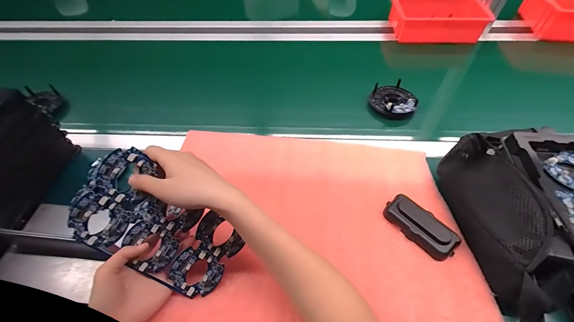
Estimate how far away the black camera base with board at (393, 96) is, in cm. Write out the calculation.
Opposite edges: (368, 100), (418, 100)
True span ~ 11.3 cm
Span in the image = 418 - 368 = 50 px
Focal length ~ 260 px
Depth = focal length * true span / span in the image = 260 * 11.3 / 50 = 58.8 cm
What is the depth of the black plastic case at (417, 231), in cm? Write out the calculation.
Opposite edges: (387, 202), (454, 253)
True span ~ 12.8 cm
Span in the image = sqrt((454 - 387)**2 + (253 - 202)**2) = 84 px
Depth = focal length * true span / span in the image = 260 * 12.8 / 84 = 39.6 cm
